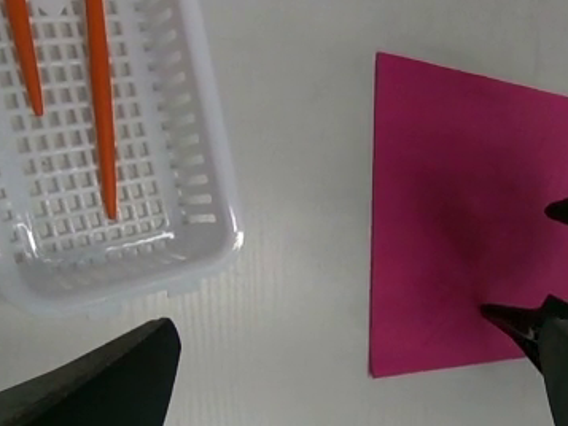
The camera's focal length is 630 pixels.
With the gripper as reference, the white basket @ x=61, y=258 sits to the left.
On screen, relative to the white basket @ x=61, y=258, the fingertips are lower.
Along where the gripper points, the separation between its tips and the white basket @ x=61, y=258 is 4 inches.
